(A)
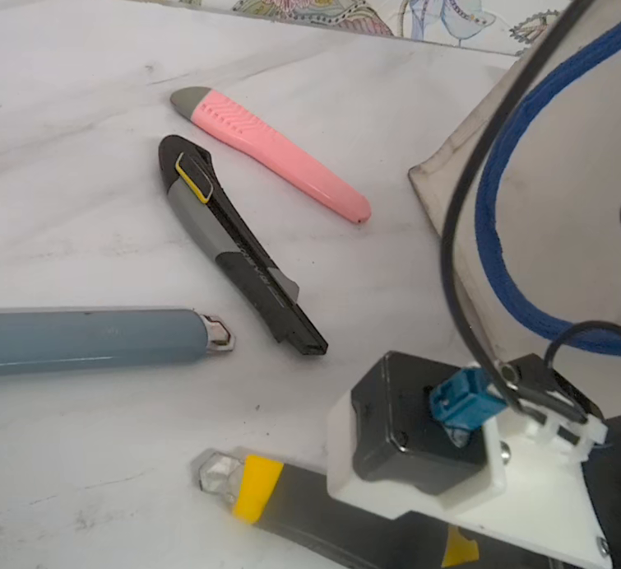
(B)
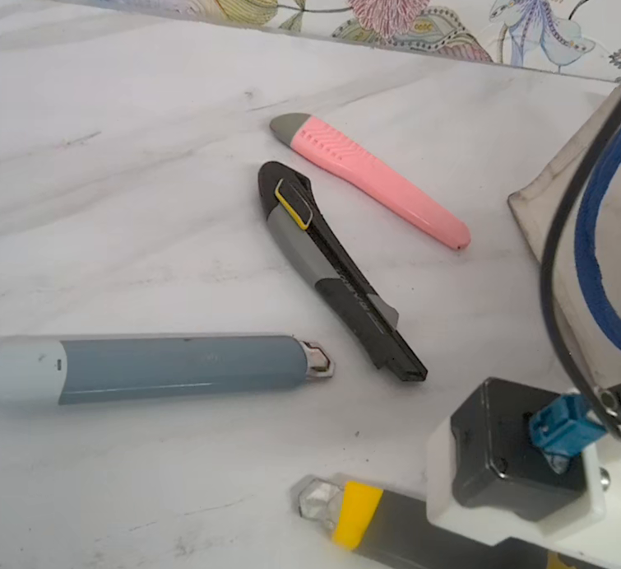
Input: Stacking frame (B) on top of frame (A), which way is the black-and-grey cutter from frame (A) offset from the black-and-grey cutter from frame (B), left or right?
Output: left
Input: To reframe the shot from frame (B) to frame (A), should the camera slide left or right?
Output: right
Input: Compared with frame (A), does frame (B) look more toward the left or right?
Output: left
